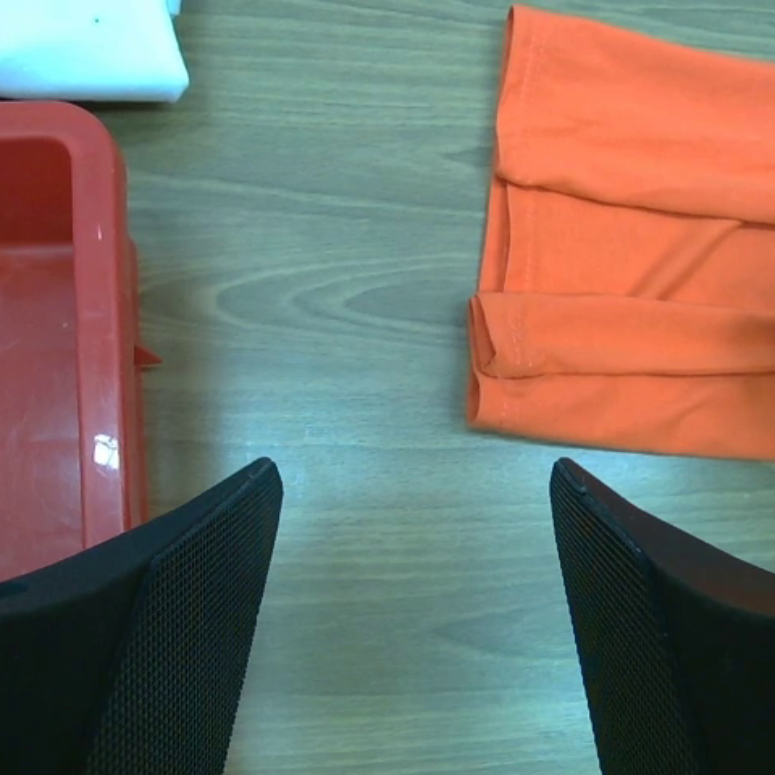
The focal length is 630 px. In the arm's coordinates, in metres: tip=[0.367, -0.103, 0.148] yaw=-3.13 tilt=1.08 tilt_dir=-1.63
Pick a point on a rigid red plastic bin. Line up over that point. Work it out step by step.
Rigid red plastic bin: at (31, 467)
Where the gripper would land: (382, 498)
Error right in the image ≈ -0.143 m
Error up in the image ≈ 0.012 m
Image right, in the arm's axes = (cos(yaw), sin(yaw)) = (cos(-3.13), sin(-3.13)) = (-1.000, -0.012)
Image up, in the arm's axes = (-sin(yaw), cos(yaw)) = (0.012, -1.000)
Move = error right * image right + error up * image up = -0.143 * (-1.000, -0.012) + 0.012 * (0.012, -1.000) = (0.143, -0.010) m
New position = tip + move = (0.367, -0.103) + (0.143, -0.010) = (0.510, -0.113) m
Distance to move = sqrt(0.143^2 + (-0.010)^2) = 0.143 m
Lined up to begin with (within 0.02 m)? 0.143 >= 0.02, so no
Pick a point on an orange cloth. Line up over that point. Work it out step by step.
Orange cloth: at (683, 189)
Where the gripper would land: (382, 498)
Error right in the image ≈ 0.144 m
Error up in the image ≈ 0.149 m
Image right, in the arm's axes = (cos(yaw), sin(yaw)) = (cos(-3.13), sin(-3.13)) = (-1.000, -0.012)
Image up, in the arm's axes = (-sin(yaw), cos(yaw)) = (0.012, -1.000)
Move = error right * image right + error up * image up = 0.144 * (-1.000, -0.012) + 0.149 * (0.012, -1.000) = (-0.142, -0.151) m
New position = tip + move = (0.367, -0.103) + (-0.142, -0.151) = (0.225, -0.254) m
Distance to move = sqrt((-0.142)^2 + (-0.151)^2) = 0.207 m
Lined up to begin with (within 0.02 m)? 0.207 >= 0.02, so no
